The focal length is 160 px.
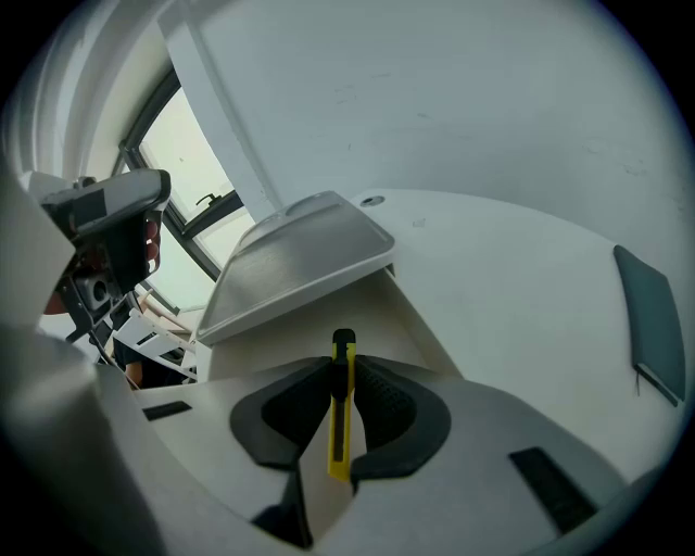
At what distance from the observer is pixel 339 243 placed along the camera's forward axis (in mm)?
155

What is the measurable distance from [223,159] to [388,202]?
545 mm

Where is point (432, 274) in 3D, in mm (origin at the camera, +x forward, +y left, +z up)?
(189, -106, 1)

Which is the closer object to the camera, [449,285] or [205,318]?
[205,318]

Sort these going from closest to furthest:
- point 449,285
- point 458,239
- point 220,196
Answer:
point 449,285
point 458,239
point 220,196

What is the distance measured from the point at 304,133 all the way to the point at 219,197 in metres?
0.763

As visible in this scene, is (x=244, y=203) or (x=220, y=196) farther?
(x=220, y=196)

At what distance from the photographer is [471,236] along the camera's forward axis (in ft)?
0.706

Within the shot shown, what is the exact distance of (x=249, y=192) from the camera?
0.485m

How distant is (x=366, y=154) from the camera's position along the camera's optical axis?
43.6 centimetres

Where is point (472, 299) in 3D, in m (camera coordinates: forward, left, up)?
(0.148, -0.134, -0.026)

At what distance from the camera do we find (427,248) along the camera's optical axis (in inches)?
8.92

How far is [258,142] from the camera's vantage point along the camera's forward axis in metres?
0.404

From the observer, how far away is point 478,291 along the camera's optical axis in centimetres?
15.2

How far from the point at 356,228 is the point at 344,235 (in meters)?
0.015

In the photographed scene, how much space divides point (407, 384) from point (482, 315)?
12.8cm

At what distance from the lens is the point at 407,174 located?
0.464 meters

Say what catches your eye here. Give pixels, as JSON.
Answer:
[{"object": "open white box", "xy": [407, 315]}, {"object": "yellow utility knife", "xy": [341, 418]}]
